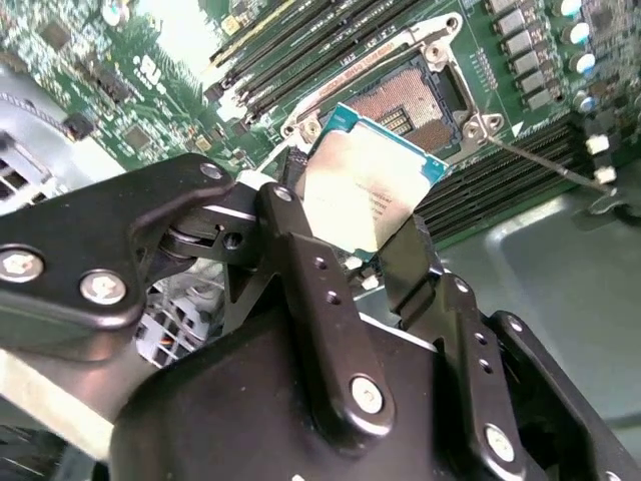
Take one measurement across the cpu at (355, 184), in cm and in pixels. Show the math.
True span ≈ 4.3 cm
Opposite edges: (310, 157), (408, 215)
Apparent span = √((408 - 310)² + (215 - 157)²) = 114 px
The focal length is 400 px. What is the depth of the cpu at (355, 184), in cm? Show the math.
Distance = focal length · true span / apparent span = 400 · 4.3 / 114 = 15.1 cm
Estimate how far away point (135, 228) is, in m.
0.076
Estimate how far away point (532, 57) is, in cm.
18.3
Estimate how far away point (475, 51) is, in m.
0.188
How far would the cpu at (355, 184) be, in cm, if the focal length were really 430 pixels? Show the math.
Distance = focal length · true span / apparent span = 430 · 4.3 / 114 = 16.2 cm
